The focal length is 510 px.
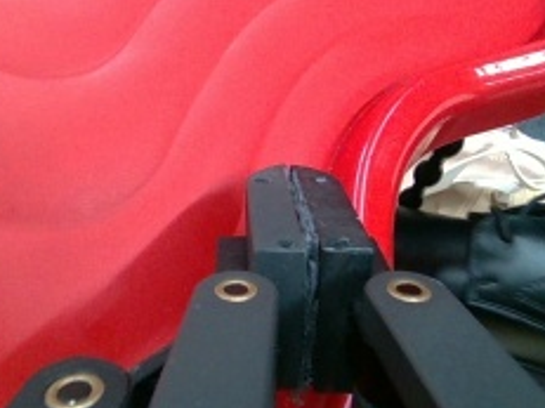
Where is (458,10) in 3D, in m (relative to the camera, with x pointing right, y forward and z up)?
(0.057, 0.162, 0.060)

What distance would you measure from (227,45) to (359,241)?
0.223ft

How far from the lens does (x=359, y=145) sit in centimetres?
12.1

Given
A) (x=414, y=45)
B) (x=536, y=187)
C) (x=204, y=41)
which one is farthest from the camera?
(x=536, y=187)

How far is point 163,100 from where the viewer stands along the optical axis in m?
0.12

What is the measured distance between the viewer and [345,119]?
0.448 feet

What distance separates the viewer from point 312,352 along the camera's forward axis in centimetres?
8.5

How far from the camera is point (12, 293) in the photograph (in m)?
0.10

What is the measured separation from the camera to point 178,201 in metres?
0.12

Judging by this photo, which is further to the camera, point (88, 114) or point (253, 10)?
point (253, 10)

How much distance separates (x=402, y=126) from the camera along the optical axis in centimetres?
12.6

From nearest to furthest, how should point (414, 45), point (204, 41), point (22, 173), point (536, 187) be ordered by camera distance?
1. point (22, 173)
2. point (204, 41)
3. point (414, 45)
4. point (536, 187)

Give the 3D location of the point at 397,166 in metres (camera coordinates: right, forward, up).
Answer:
(0.029, 0.123, 0.009)

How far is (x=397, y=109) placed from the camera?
128 mm

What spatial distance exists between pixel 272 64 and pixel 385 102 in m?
0.03

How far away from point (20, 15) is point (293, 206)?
0.07 meters

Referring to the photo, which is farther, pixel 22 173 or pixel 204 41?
pixel 204 41

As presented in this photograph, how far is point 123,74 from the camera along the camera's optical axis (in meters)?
0.12

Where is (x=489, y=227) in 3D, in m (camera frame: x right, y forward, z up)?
(0.102, 0.248, -0.011)

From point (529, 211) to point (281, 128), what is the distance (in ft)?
0.58

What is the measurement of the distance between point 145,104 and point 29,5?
0.102ft

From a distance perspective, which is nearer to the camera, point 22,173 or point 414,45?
point 22,173

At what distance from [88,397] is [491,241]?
22.1 centimetres
